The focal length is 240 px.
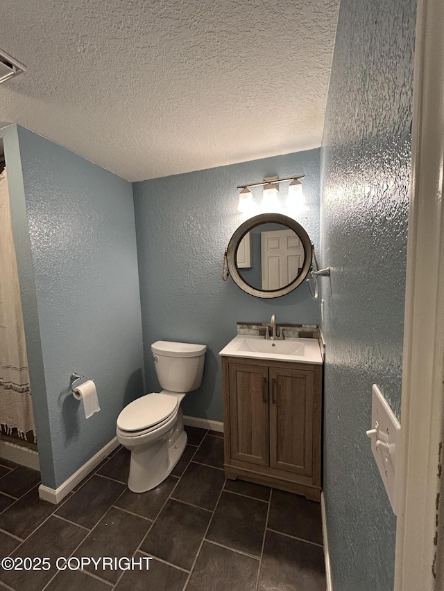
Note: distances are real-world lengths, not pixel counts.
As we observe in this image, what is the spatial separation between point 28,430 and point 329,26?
2672 millimetres

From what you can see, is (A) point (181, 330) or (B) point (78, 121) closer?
(B) point (78, 121)

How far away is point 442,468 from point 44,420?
1922mm

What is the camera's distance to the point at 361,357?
1.77ft

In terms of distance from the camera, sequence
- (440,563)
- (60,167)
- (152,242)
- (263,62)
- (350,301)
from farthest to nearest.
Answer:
(152,242)
(60,167)
(263,62)
(350,301)
(440,563)

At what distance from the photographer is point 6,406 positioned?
1.68 m

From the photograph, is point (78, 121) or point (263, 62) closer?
point (263, 62)

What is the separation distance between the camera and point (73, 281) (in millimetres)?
1637

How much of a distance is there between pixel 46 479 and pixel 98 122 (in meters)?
2.20

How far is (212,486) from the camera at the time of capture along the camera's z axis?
1.58 metres

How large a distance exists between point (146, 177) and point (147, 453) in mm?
2171

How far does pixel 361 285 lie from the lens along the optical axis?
54 cm

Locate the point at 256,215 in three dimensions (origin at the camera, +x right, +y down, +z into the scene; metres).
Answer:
(0.26, -0.61, 1.85)

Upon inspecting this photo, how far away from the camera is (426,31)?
0.23 meters

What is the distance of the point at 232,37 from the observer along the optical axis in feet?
2.96

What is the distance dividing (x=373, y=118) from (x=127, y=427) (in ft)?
5.88

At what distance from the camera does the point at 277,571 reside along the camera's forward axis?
3.69 feet

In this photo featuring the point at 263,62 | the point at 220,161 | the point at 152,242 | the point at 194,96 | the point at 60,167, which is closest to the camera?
the point at 263,62

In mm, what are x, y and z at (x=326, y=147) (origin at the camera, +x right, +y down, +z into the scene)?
(550, -778, 1267)

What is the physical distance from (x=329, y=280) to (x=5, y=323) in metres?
2.02

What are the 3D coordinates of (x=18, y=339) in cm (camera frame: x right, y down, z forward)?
(-132, 28, 156)

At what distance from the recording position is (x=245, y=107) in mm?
1277

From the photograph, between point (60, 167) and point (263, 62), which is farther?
point (60, 167)
